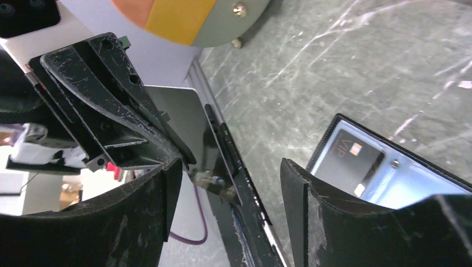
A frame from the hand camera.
(1) Sideways distance, fingertips to the dark credit card?
Solution: Right: 11.6 centimeters
(2) What's the approach distance from the fingertips to the dark credit card?
Solution: 5.0 centimeters
